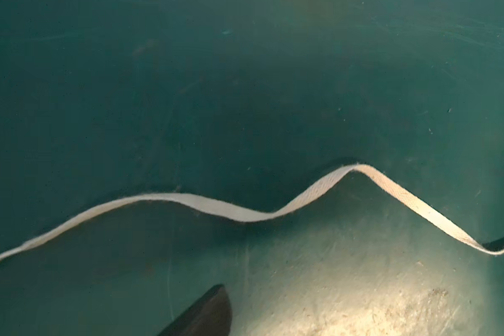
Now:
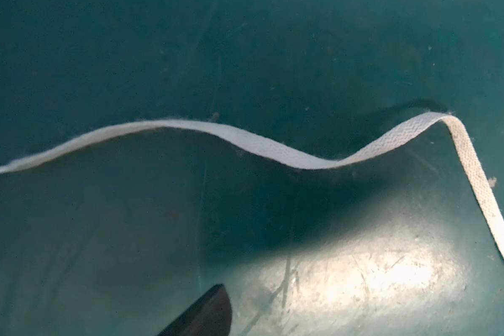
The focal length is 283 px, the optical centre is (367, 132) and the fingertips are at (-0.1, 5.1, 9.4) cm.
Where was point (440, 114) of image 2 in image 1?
[351, 165]
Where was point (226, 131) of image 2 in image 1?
[186, 198]
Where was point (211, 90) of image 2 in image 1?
[173, 167]
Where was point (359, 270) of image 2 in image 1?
[307, 292]
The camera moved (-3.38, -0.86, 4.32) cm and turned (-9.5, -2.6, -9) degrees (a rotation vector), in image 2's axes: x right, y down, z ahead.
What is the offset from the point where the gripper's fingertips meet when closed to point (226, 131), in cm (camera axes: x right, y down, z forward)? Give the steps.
Same point in image 1: (186, 198)
Lens distortion: small, but non-square pixels can throw off triangulation
Depth by eye ≈ 11.1 cm
Right of the camera = (x - centre x) × depth / focal length = (226 - 367) × 11.1 / 283 = -5.5 cm
Down from the camera = (y - centre y) × depth / focal length = (131 - 132) × 11.1 / 283 = 0.0 cm
From the fingertips = (right, down, depth) - fingertips = (-5.5, 0.0, 11.1) - (-0.1, 5.1, 9.4) = (-5.4, -5.1, 1.7) cm
Between the fingers? no
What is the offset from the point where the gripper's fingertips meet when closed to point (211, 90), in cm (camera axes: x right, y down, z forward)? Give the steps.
Same point in image 1: (173, 167)
Lens distortion: small
With the camera's turn undone = (173, 167) rotated by (9.5, 2.6, 9) degrees = (192, 91)
Shift in x = 192 - 211 = -19 px
Pixels from centre = 192 - 367 = -175 px
Depth = (focal length × move right - pixels from centre × move ahead) / shift = (283 × (-3.38) - (-175) × 4.32) / (-19) = (-956.54 - (-756)) / (-19) = -200.54 / (-19) = 10.6 cm
Right of the camera = (x - centre x) × depth / focal length = (211 - 367) × 10.6 / 283 = -5.8 cm
Down from the camera = (y - centre y) × depth / focal length = (90 - 132) × 10.6 / 283 = -1.6 cm
From the fingertips = (right, down, depth) - fingertips = (-5.8, -1.6, 10.6) - (-0.1, 5.1, 9.4) = (-5.7, -6.7, 1.2) cm
Between the fingers? no
